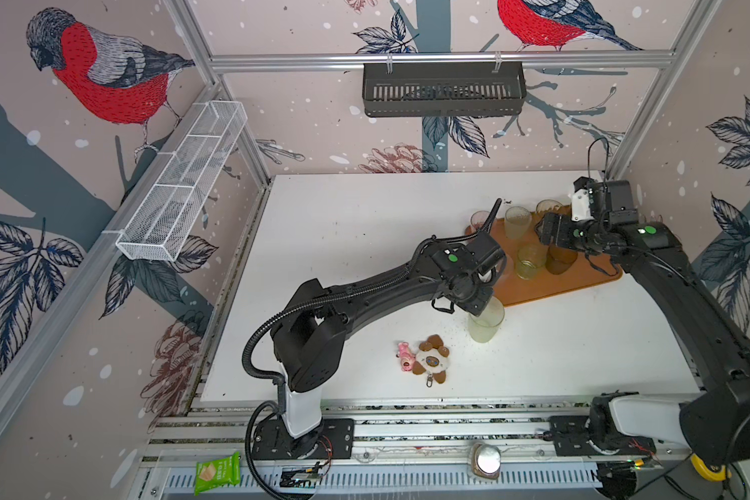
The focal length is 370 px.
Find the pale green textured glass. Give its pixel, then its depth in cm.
(517, 219), 105.8 cm
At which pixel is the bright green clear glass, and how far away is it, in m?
(531, 260), 0.993 m
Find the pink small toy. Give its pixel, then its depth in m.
(407, 358), 0.814 m
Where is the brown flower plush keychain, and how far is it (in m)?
(432, 356), 0.826 m
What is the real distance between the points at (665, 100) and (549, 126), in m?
0.308
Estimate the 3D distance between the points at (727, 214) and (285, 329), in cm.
90.4
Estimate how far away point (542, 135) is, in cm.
115.7
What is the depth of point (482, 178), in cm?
124.1
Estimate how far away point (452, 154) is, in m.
1.214
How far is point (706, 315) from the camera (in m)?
0.454
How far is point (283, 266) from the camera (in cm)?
101.8
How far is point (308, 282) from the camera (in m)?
0.488
